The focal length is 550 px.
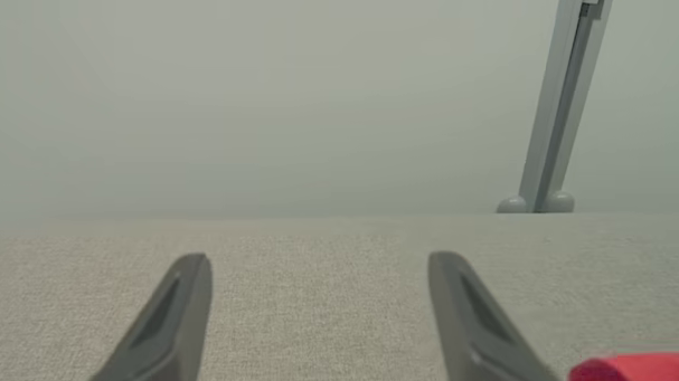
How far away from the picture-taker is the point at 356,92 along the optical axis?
0.682 meters

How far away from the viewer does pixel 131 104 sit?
0.658 metres

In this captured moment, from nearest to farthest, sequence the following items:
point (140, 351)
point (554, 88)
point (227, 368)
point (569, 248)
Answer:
1. point (140, 351)
2. point (227, 368)
3. point (569, 248)
4. point (554, 88)

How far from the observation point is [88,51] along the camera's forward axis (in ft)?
2.062

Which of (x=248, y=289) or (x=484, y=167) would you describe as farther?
(x=484, y=167)

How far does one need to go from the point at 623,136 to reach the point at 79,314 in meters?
0.711

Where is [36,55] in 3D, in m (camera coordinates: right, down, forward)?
(-0.345, -0.155, 0.623)

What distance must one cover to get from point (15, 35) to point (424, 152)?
0.505m

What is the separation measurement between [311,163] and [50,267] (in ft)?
1.305

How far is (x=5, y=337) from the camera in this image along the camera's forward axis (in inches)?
11.46

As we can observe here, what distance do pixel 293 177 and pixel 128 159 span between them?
0.689ft

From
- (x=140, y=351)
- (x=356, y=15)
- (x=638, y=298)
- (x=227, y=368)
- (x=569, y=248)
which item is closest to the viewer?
(x=140, y=351)

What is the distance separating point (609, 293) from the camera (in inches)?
13.03

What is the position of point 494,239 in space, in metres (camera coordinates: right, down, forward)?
(0.112, 0.036, 0.393)

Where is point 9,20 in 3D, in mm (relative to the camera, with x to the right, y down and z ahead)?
(-366, -189, 605)

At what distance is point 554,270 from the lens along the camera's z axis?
1.158ft

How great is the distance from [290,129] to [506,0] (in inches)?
11.73

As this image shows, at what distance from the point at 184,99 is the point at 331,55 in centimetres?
18.6

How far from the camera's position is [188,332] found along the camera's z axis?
0.274 ft

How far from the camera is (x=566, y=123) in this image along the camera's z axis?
73.7 centimetres

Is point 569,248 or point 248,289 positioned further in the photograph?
point 569,248

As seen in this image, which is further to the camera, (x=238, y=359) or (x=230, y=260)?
(x=230, y=260)

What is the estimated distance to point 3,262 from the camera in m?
0.369
